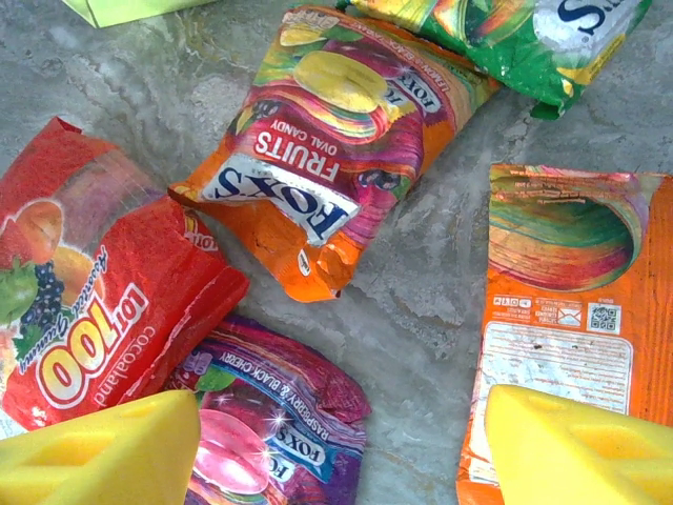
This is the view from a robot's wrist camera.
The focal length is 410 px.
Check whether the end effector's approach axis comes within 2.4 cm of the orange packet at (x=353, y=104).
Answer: no
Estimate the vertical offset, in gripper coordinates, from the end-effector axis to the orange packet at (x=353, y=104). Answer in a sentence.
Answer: The TCP, moving up or down in the tool frame to center on the orange packet at (x=353, y=104), needs to go 5.2 cm up.
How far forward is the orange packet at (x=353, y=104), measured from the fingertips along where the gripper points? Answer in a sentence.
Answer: Moving straight along its axis, the tool tip reaches the level of the orange packet at (x=353, y=104) after 14.1 cm.
